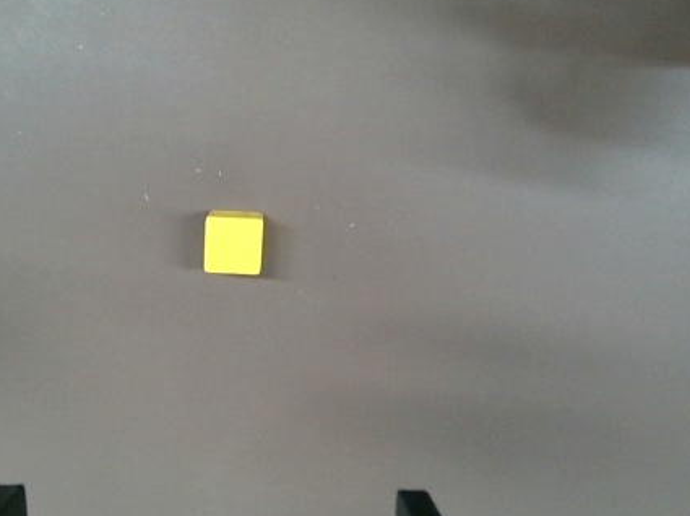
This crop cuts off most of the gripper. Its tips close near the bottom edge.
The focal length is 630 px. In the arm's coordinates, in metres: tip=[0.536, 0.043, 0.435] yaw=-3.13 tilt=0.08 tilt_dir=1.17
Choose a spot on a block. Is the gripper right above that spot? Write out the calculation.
Block: at (234, 242)
Spot straight below the gripper: (256, 261)
Offset right in the picture: about -0.018 m
Offset up in the picture: about 0.016 m
Picture right, in the arm's axes = (cos(yaw), sin(yaw)) = (cos(-3.13), sin(-3.13)) = (-1.000, -0.012)
Picture up, in the arm's axes = (-sin(yaw), cos(yaw)) = (0.012, -1.000)
Move = offset right * picture right + offset up * picture up = -0.018 * (-1.000, -0.012) + 0.016 * (0.012, -1.000) = (0.018, -0.016) m
Goal = tip + move = (0.536, 0.043) + (0.018, -0.016) = (0.554, 0.027) m
Distance to move = sqrt(0.018^2 + (-0.016)^2) = 0.024 m
Lined up (within 0.02 m)? 0.024 >= 0.02, so no
